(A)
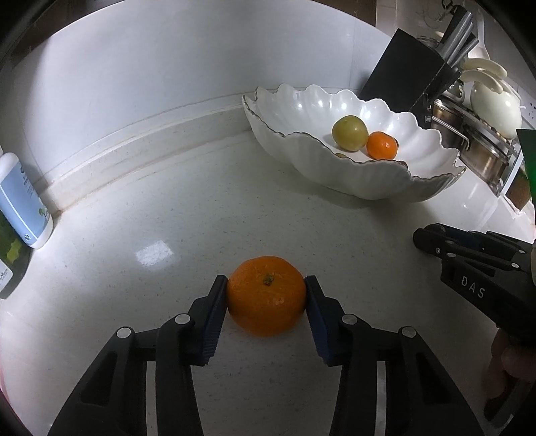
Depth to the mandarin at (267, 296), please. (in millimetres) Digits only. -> 94
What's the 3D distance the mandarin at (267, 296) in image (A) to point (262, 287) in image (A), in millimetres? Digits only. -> 6
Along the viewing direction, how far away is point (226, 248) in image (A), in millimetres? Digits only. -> 157
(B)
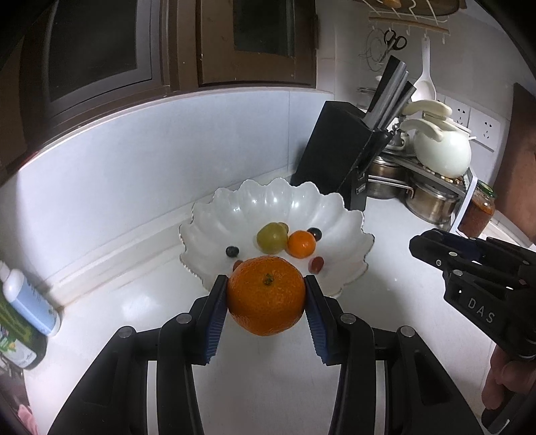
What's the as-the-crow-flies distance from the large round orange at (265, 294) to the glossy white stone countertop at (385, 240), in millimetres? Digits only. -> 356
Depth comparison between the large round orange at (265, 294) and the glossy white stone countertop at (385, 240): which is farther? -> glossy white stone countertop
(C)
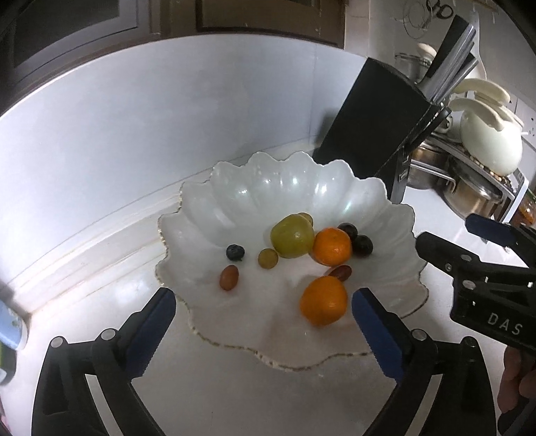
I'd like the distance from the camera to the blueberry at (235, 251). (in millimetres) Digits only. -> 237
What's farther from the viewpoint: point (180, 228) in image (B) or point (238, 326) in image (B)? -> point (180, 228) in image (B)
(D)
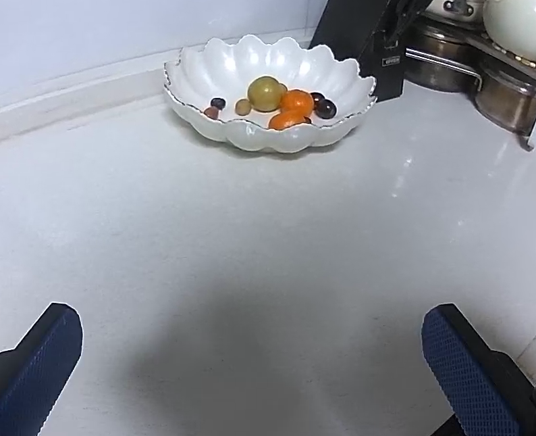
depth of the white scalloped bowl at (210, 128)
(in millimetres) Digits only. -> 460
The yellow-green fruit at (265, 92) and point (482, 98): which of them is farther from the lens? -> point (482, 98)
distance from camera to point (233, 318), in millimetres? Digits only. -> 340
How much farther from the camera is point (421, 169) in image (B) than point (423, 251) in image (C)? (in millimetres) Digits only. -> 234
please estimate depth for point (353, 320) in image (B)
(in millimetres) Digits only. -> 71
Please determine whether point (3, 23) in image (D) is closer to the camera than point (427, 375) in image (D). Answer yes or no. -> No.
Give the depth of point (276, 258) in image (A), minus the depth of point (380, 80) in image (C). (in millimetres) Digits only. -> -98
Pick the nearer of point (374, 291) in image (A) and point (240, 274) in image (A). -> point (240, 274) in image (A)
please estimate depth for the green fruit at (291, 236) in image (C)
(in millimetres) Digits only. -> 222
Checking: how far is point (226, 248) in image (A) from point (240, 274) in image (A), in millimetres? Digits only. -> 55
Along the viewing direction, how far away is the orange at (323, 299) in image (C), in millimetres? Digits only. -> 171
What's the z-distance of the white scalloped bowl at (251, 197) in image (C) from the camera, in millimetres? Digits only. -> 297
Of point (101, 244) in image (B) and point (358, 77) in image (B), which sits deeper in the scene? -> point (358, 77) in image (B)
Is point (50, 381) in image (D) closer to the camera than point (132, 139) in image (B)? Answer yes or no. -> Yes.
